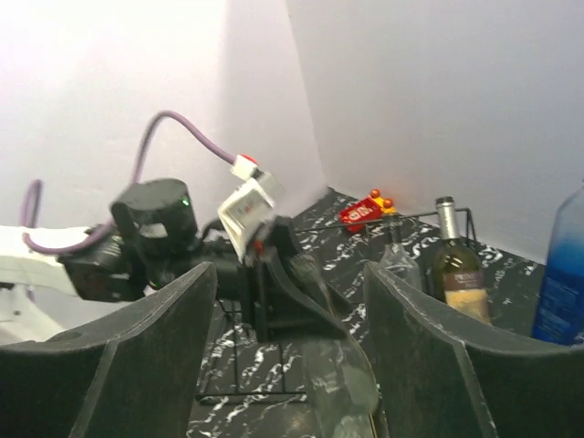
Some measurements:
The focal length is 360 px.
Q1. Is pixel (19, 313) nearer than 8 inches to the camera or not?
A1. no

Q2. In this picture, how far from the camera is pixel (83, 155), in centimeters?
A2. 73.4 centimeters from the camera.

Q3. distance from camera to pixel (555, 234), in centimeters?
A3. 48.1 centimeters.

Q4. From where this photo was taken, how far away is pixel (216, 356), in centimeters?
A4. I'd say 72.1 centimeters.

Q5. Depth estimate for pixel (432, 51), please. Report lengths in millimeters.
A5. Around 691 millimeters.

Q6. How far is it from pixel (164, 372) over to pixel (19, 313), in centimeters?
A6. Just about 52.5 centimeters.

